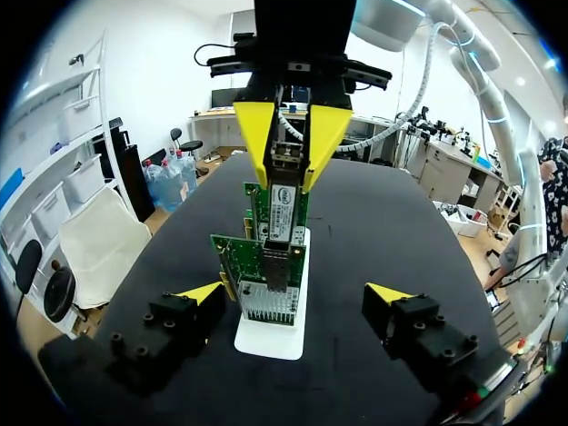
Q1. How much extra distance from the camera does the spot at pixel (384, 109) have compared with the spot at pixel (429, 256)? A rough figure will do.
A1. approx. 1981mm

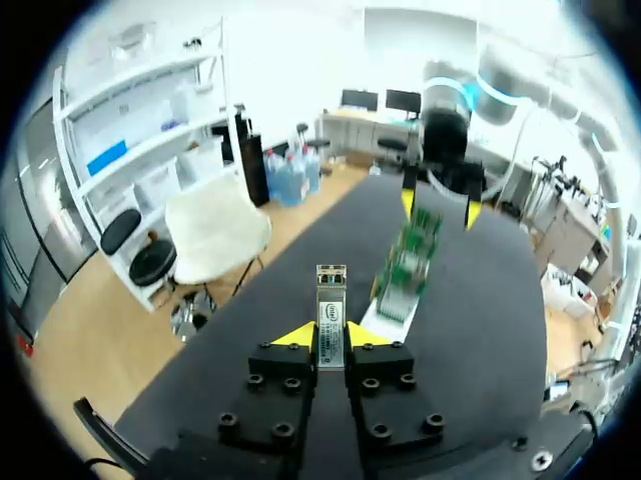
Q2. How much extra distance from the camera does the spot at pixel (298, 156) have compared with the optical module at pixel (331, 290)? A rough figure will do.
A2. approx. 1806mm

